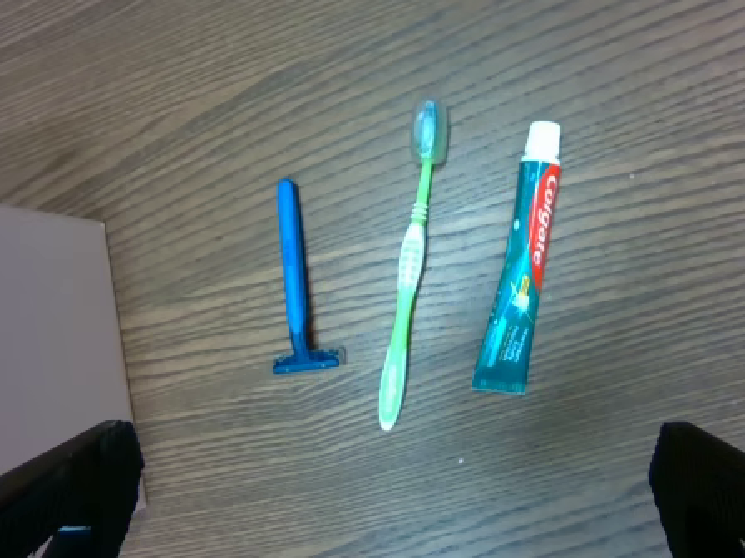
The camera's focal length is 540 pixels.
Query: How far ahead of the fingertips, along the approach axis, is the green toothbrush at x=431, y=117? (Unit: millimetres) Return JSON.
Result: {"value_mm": 234}
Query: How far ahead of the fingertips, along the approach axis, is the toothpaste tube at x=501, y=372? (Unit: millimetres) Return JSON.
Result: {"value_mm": 164}
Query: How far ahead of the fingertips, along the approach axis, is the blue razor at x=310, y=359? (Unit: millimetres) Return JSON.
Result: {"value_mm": 188}
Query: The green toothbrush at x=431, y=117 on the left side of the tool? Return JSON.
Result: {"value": false}
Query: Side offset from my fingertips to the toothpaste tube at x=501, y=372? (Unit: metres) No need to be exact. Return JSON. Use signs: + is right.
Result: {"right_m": 0.06}
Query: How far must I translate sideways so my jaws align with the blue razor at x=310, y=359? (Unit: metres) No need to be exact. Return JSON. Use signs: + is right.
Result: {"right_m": -0.05}
